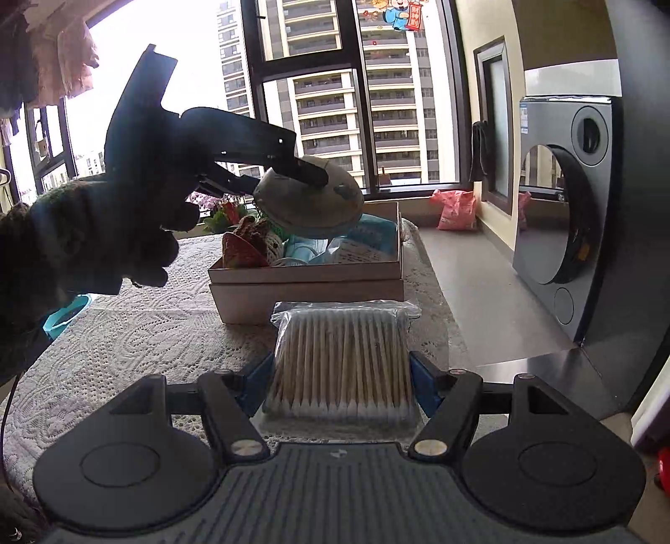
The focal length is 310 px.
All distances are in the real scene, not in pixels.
The Euclidean distance from the spot at (271, 371) to the spot at (516, 162) measures 1.6m.
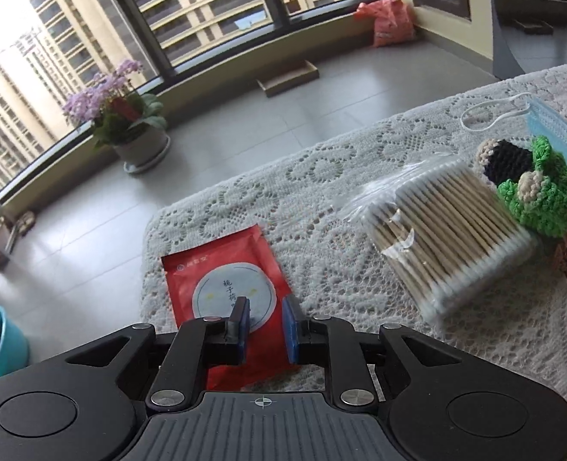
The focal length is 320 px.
The Euclidean distance from the spot at (438, 76) to the spot at (101, 67) measures 1.7m.
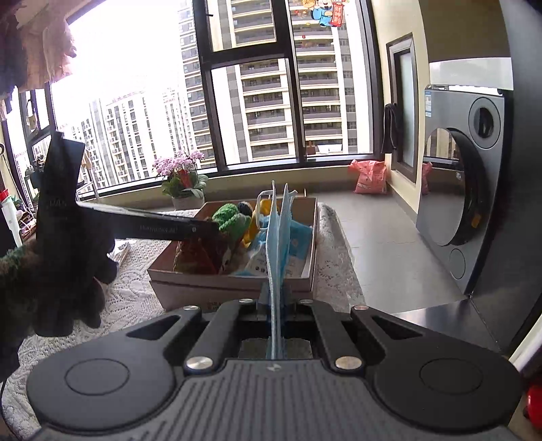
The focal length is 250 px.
The Euclidean distance from the spot at (353, 194) to the spot at (435, 43) measures 1.3m.
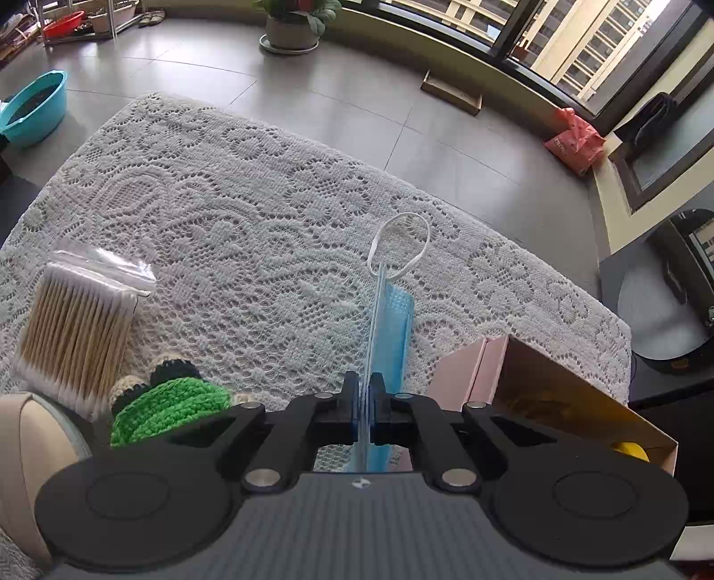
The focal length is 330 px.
The Euclidean distance from the spot at (549, 101) to the spot at (336, 138) measures 1.1m.
